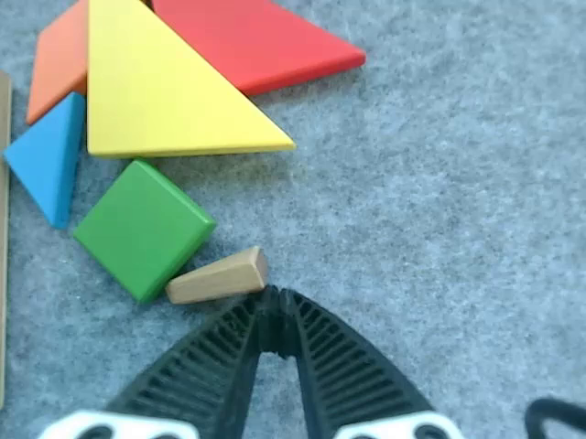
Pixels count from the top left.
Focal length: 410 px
The distance of the surface at [419, 341] from the surface at [107, 173] is about 11.9 cm.
Looking through the camera, the surface at [339, 127] is about 14.1 cm away.
The surface at [419, 341] has a depth from the camera of 13.0 cm.
The estimated depth of the surface at [139, 104] from the camera is 13.3 cm.
